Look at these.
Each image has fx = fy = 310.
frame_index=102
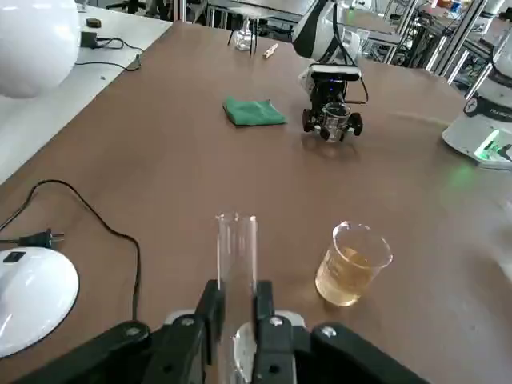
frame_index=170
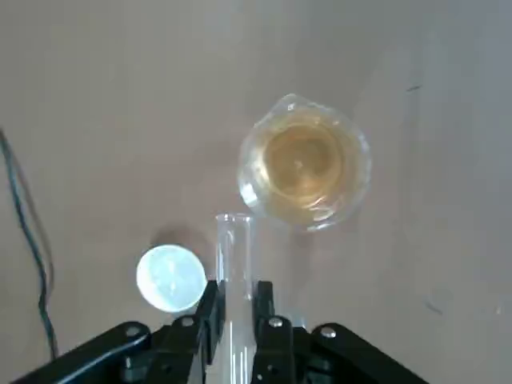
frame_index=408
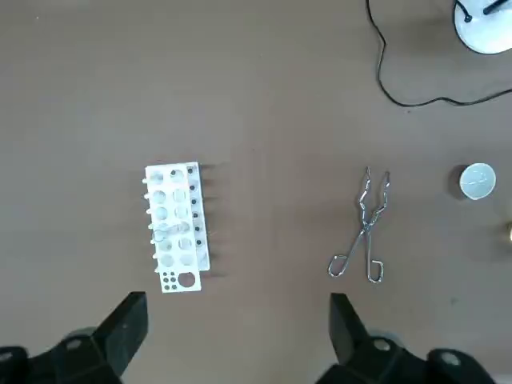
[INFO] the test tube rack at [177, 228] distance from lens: 529 millimeters
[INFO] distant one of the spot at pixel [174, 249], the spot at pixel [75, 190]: the spot at pixel [75, 190]
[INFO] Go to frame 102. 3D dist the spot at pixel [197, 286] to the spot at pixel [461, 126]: 817 millimeters
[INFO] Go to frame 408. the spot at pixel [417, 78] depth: 569 millimeters
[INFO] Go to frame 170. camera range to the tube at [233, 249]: 146 millimeters
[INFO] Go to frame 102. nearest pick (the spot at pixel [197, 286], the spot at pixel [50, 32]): the spot at pixel [50, 32]
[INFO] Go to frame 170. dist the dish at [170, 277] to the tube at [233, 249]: 171 millimeters
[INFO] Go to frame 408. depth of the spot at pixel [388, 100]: 577 millimeters
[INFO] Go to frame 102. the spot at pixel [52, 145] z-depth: 588 millimeters
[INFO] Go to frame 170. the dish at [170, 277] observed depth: 293 millimeters
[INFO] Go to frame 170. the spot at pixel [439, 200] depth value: 279 millimeters
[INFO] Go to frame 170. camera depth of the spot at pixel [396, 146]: 273 millimeters
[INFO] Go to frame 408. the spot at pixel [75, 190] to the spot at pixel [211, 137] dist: 296 millimeters
